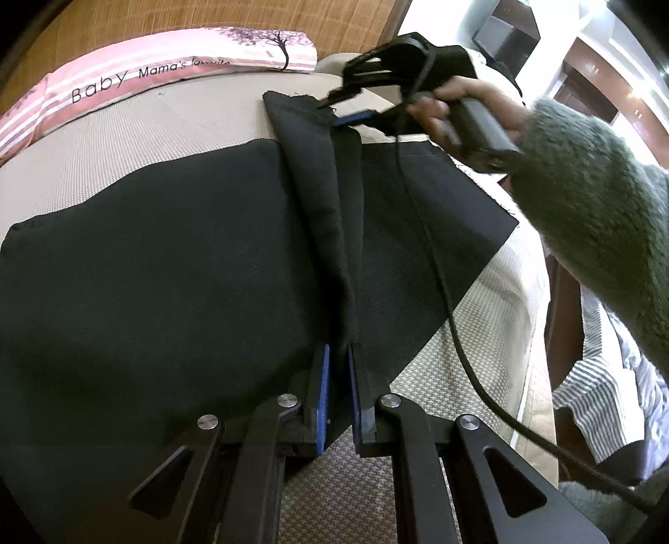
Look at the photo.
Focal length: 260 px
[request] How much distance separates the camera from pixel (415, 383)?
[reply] From the viewpoint of this photo, pixel (415, 383) is 13.7cm away.
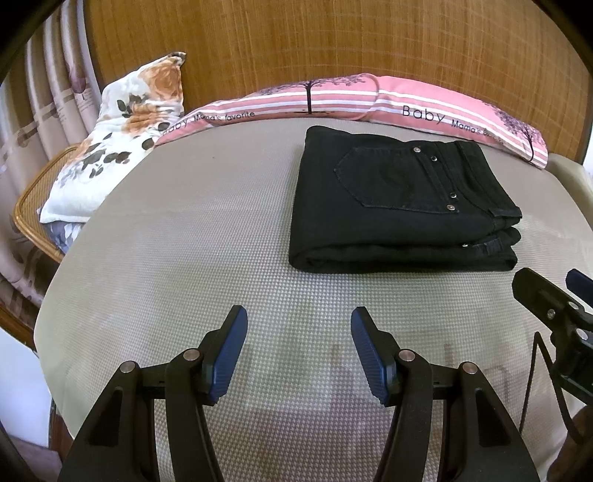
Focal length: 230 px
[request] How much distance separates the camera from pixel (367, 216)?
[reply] From the viewpoint of this photo, pixel (367, 216) is 20.2cm away.
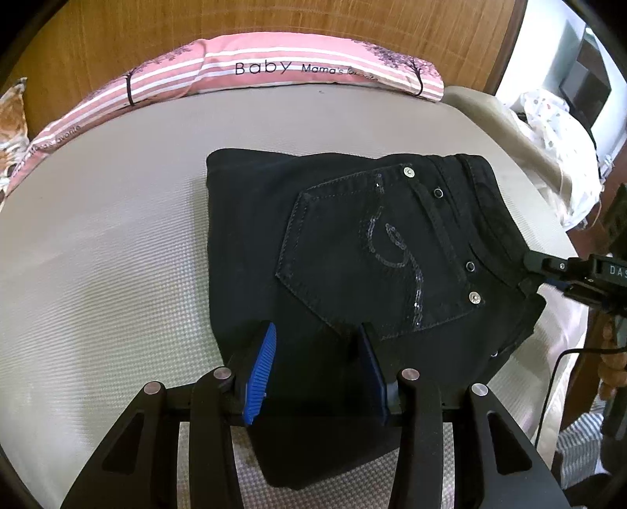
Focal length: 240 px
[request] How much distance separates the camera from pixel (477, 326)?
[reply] From the viewpoint of this photo, pixel (477, 326) is 13.2cm away.
